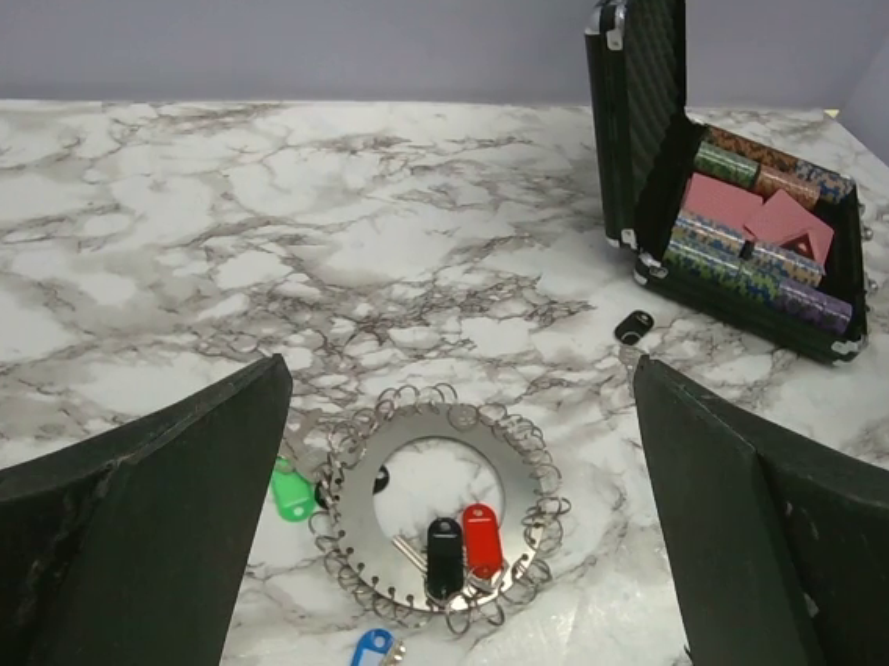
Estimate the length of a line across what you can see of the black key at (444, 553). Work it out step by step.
True span ≈ 4.7 cm
Edge pixels: (444, 518), (444, 601)
Apparent span = 601 − 518 = 83 px
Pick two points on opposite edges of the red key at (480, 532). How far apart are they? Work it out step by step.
True span ≈ 4.8 cm
Edge pixels: (477, 503), (487, 579)
Apparent span = √((487 − 477)² + (579 − 503)²) = 77 px
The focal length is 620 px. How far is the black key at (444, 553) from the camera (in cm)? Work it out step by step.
Distance from the camera = focal length × true span / apparent span = 620 × 4.7 / 83 = 35.1 cm
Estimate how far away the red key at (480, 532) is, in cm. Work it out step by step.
Distance from the camera = focal length × true span / apparent span = 620 × 4.8 / 77 = 38.6 cm
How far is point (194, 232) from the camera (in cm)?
51.3
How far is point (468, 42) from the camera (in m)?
0.689
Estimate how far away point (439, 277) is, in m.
0.532
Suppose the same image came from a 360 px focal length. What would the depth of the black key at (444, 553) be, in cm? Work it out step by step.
Distance from the camera = focal length × true span / apparent span = 360 × 4.7 / 83 = 20.4 cm
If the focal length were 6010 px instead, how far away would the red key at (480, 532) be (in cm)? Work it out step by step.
Distance from the camera = focal length × true span / apparent span = 6010 × 4.8 / 77 = 374.6 cm
